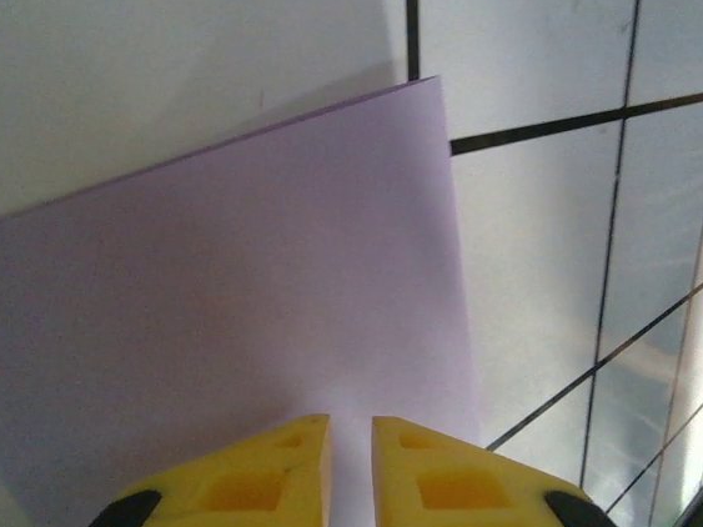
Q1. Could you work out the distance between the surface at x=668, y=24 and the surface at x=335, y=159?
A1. About 150 millimeters

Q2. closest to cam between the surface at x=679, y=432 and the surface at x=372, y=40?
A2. The surface at x=372, y=40

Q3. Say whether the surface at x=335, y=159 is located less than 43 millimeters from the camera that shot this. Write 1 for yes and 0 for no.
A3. 0

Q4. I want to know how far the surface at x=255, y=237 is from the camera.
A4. About 90 millimeters

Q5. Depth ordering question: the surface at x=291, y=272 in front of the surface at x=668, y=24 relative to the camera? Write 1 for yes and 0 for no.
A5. 1

